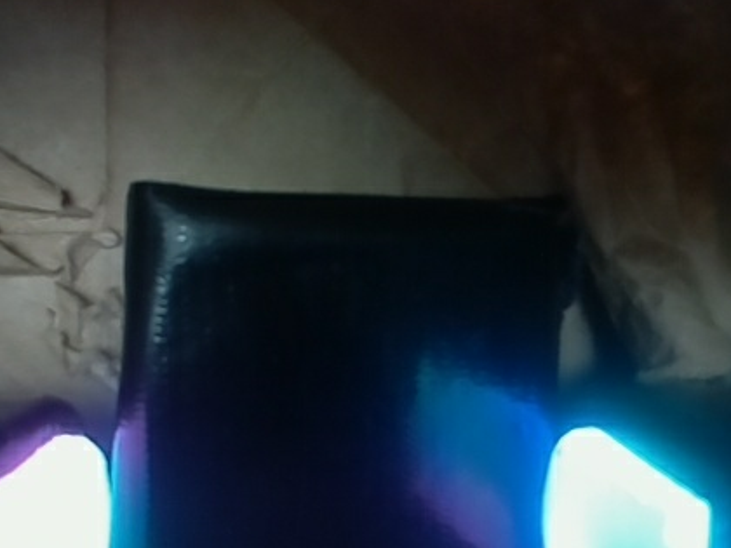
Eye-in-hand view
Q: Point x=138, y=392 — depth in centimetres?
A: 7.2 cm
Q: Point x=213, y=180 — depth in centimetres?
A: 8.0 cm
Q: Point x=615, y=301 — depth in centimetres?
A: 9.0 cm
